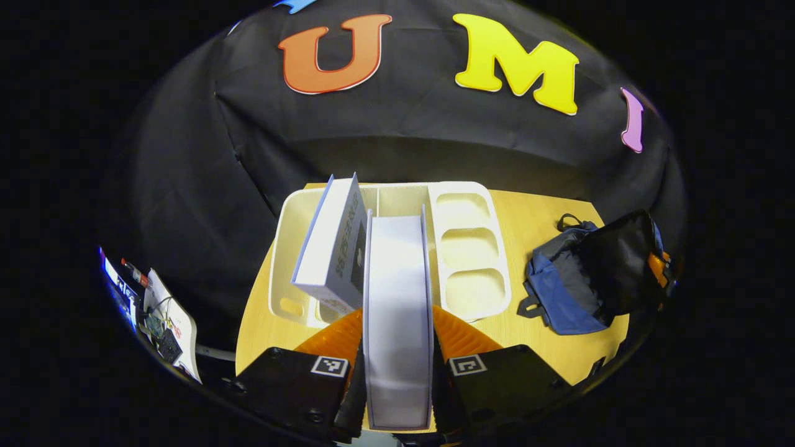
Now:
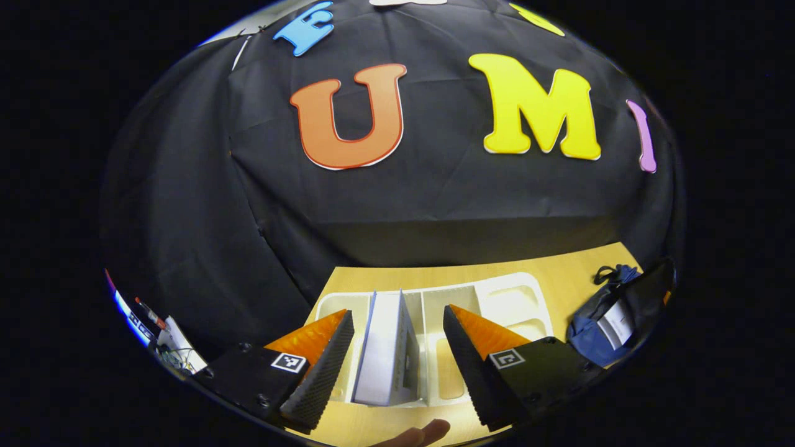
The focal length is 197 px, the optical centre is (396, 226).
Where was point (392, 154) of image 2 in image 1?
[367, 81]
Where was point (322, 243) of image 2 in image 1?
[295, 161]
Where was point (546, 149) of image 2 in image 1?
[518, 93]
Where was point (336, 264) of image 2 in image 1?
[307, 181]
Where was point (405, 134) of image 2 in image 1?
[381, 65]
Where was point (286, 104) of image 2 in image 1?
[274, 48]
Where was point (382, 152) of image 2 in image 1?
[358, 78]
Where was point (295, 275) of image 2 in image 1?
[268, 197]
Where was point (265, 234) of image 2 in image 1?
[241, 158]
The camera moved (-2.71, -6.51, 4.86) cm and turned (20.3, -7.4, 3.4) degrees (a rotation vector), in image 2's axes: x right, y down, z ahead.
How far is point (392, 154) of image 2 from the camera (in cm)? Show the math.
Same point in image 1: (367, 81)
Lens distortion: too large to triangulate
Depth ≈ 41.2 cm
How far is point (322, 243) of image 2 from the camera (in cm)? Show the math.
Same point in image 1: (295, 161)
Lens distortion: too large to triangulate
Depth ≈ 60.2 cm
